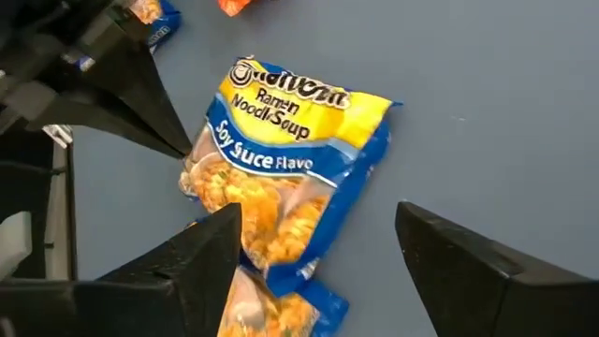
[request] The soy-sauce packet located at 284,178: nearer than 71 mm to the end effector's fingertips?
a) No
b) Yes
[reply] b)
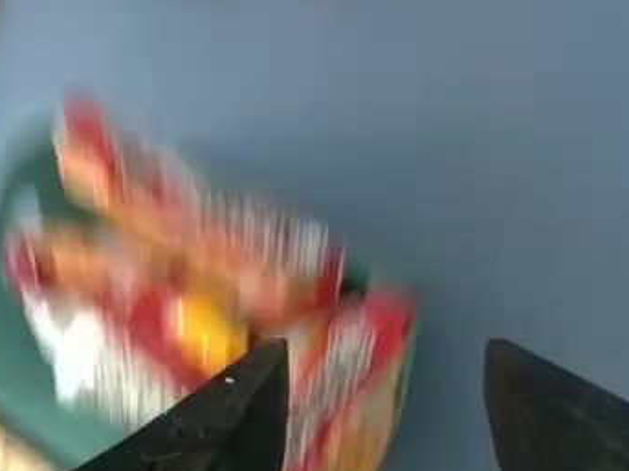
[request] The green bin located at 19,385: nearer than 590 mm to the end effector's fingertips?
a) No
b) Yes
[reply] b)
